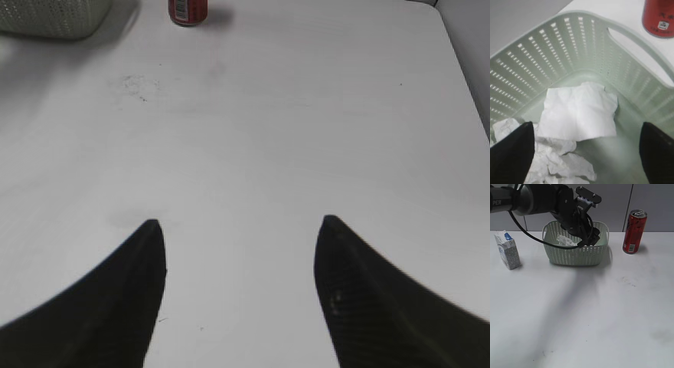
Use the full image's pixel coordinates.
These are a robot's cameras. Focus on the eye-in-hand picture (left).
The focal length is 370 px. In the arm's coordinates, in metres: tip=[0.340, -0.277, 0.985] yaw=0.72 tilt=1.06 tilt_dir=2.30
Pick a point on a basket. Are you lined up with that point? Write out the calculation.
Basket: at (53, 20)
Going straight down, the gripper lands at: (246, 361)
Gap right in the picture ~ -0.219 m
Gap up in the picture ~ 0.361 m
Picture right, in the arm's axes = (cos(yaw), sin(yaw)) = (cos(0.72), sin(0.72)) = (0.752, 0.659)
Picture up, in the arm's axes = (-sin(yaw), cos(yaw)) = (-0.659, 0.752)
Move = gap right * picture right + gap up * picture up = -0.219 * (0.752, 0.659) + 0.361 * (-0.659, 0.752) = (-0.403, 0.127) m
New position = tip + move = (0.340, -0.277) + (-0.403, 0.127) = (-0.063, -0.150) m
Distance to move = sqrt((-0.403)**2 + 0.127**2) = 0.423 m
Lined up (within 0.02 m)? 0.423 >= 0.02, so no
